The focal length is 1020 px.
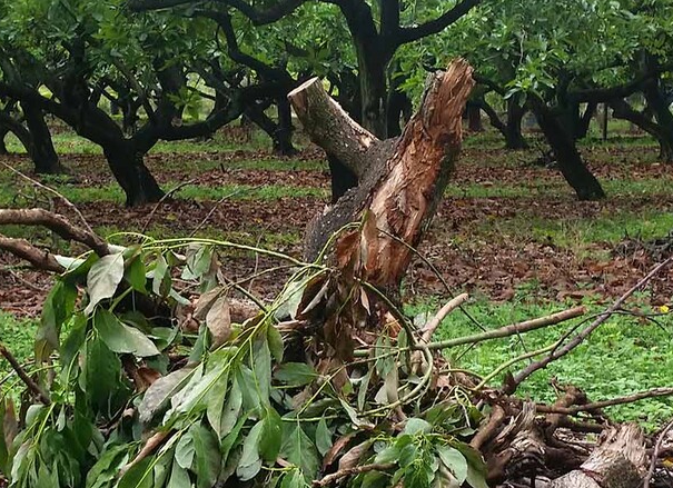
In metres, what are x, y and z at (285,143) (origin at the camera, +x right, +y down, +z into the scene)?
(-1.32, -2.55, 26.19)

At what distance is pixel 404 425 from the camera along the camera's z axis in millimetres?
3317

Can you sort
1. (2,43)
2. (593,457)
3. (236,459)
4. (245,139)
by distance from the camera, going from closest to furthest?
(236,459), (593,457), (2,43), (245,139)

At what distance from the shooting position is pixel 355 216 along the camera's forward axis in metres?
4.55

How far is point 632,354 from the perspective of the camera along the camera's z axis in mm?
6455

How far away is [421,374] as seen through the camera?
12.4 feet

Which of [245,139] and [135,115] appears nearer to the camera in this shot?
[135,115]

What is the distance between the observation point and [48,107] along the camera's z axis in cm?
1606

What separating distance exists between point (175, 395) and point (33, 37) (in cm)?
1276

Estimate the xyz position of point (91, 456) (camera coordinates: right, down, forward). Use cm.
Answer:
(-85, 74, 346)

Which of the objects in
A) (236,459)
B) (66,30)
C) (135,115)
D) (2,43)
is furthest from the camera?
(135,115)

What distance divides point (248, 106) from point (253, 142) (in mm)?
13339

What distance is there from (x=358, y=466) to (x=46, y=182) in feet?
54.0

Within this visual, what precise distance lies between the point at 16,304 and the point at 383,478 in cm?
618

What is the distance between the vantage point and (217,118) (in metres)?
16.0

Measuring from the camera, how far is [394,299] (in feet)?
14.4

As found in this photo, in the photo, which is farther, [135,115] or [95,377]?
[135,115]

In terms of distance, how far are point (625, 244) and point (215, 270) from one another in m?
7.95

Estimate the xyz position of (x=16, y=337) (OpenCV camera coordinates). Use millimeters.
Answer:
(-2271, 660, 7064)

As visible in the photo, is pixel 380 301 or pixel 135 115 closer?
pixel 380 301

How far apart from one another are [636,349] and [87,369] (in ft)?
14.1

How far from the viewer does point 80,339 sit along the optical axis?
3411 mm

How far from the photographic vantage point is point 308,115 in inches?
204
